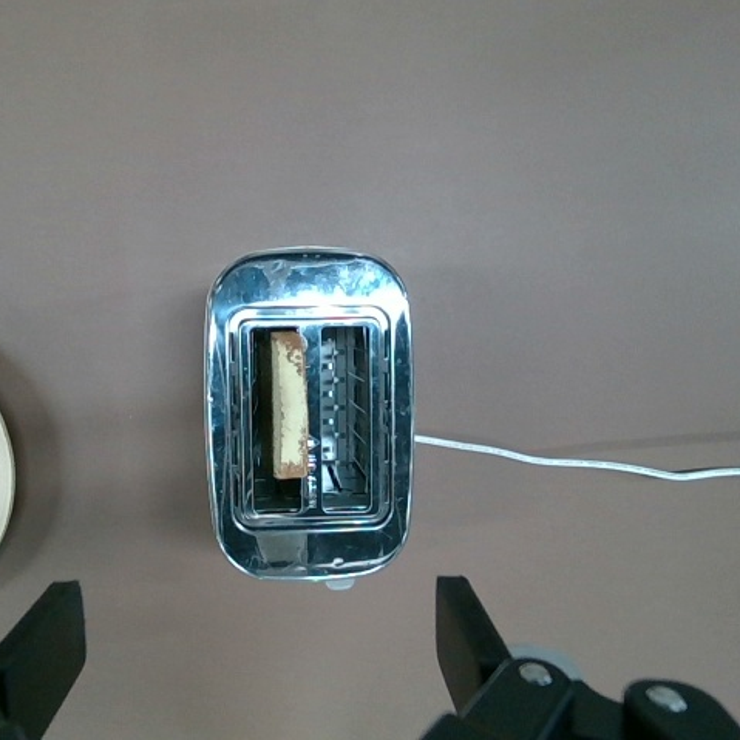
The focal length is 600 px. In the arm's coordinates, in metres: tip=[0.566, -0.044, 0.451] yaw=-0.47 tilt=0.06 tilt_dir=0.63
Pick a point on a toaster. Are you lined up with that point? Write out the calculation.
Toaster: at (308, 546)
Where the gripper would land: (272, 425)
Gap right in the picture ≈ 0.026 m
Gap up in the picture ≈ -0.091 m
Picture right, in the arm's axes = (cos(yaw), sin(yaw)) = (cos(-0.47), sin(-0.47)) = (0.892, -0.453)
Picture up, in the arm's axes = (-sin(yaw), cos(yaw)) = (0.453, 0.892)
Move = gap right * picture right + gap up * picture up = 0.026 * (0.892, -0.453) + (-0.091) * (0.453, 0.892) = (-0.018, -0.093) m
Target = tip + move = (0.566, -0.044) + (-0.018, -0.093) = (0.548, -0.137) m
Length of the move = sqrt((-0.018)^2 + (-0.093)^2) = 0.095 m
Lined up (within 0.02 m)? 0.095 >= 0.02, so no
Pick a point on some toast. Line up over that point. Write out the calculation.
Toast: at (291, 402)
Where the gripper would land: (272, 425)
Gap right in the picture ≈ 0.015 m
Gap up in the picture ≈ 0.018 m
Picture right, in the arm's axes = (cos(yaw), sin(yaw)) = (cos(-0.47), sin(-0.47)) = (0.892, -0.453)
Picture up, in the arm's axes = (-sin(yaw), cos(yaw)) = (0.453, 0.892)
Move = gap right * picture right + gap up * picture up = 0.015 * (0.892, -0.453) + 0.018 * (0.453, 0.892) = (0.022, 0.009) m
Target = tip + move = (0.566, -0.044) + (0.022, 0.009) = (0.588, -0.035) m
Length of the move = sqrt(0.022^2 + 0.009^2) = 0.024 m
Lined up before the move (within 0.02 m)? 0.024 >= 0.02, so no
